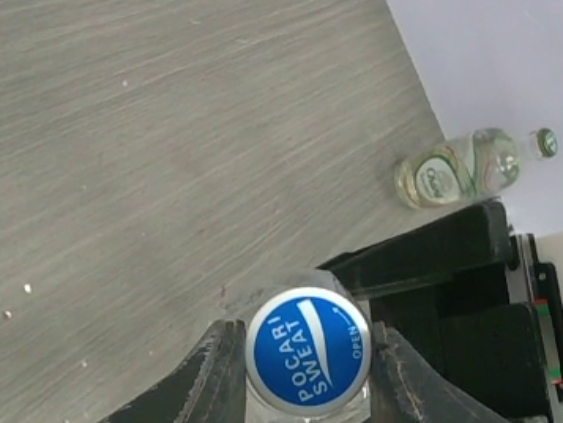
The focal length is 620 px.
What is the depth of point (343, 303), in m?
0.137
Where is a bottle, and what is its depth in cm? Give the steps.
Pixel: (480, 164)
Endpoints: (398, 191), (555, 141)
Size in pixels = sqrt((555 - 398)**2 + (191 - 141)**2) = 165 px
Physical size ~ 16.8 cm
Distance = focal length * physical size / size in pixels = 620 * 16.8 / 165 = 63.1 cm
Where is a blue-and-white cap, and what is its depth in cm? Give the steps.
Pixel: (308, 336)
Endpoints: (308, 288), (308, 415)
Size in pixels = 415 - 288 = 127 px
Physical size ~ 2.8 cm
Distance = focal length * physical size / size in pixels = 620 * 2.8 / 127 = 13.7 cm
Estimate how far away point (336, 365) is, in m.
0.111
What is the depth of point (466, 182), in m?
0.618
